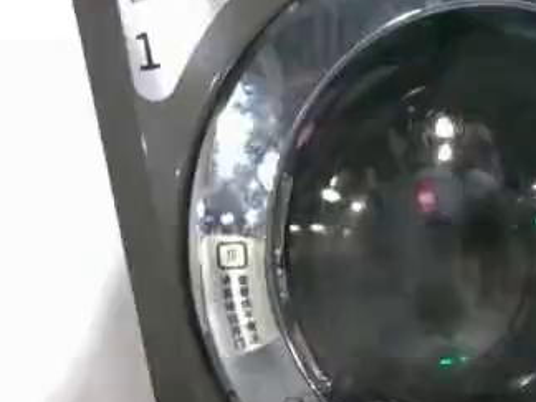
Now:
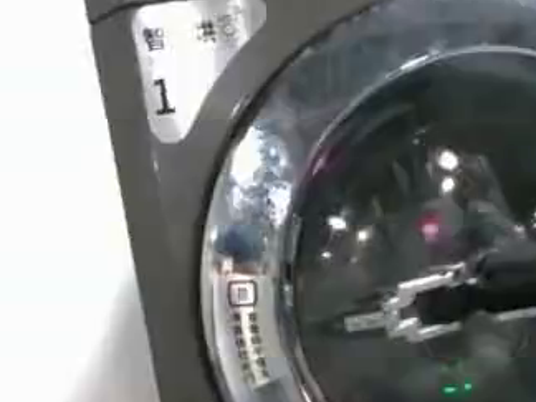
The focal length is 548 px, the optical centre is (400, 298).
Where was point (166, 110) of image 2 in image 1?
[150, 65]
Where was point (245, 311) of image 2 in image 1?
[235, 274]
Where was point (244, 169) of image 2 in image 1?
[231, 127]
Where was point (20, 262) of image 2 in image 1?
[11, 236]
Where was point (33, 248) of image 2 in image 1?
[24, 223]
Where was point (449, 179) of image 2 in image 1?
[445, 147]
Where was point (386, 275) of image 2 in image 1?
[381, 246]
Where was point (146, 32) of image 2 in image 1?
out of view
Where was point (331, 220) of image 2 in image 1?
[323, 192]
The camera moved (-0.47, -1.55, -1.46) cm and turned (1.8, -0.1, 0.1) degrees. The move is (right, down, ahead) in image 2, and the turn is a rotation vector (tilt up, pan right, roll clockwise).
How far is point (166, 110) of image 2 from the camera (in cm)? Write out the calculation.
In image 1: (150, 65)
Lens distortion: small
With the camera's turn undone = (150, 65) rotated by (-1.8, 0.1, -0.1) degrees = (154, 86)
Disparity in y = 86 - 110 = -24 px
Pixels from centre = 86 - 298 = -212 px
Depth = (focal length * move down - pixels from centre * move ahead) / disparity = (548 * (-1.55) - (-212) * (-1.46)) / (-24) = (-849.4 - 309.52) / (-24) = -1158.92 / (-24) = 48.3 cm
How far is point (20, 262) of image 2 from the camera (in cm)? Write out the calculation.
In image 1: (11, 236)
Lens distortion: small
With the camera's turn undone = (11, 236) rotated by (-1.8, 0.1, -0.1) degrees = (14, 254)
Disparity in y = 254 - 262 = -8 px, too small to triangulate
Depth ≈ 119.1 cm
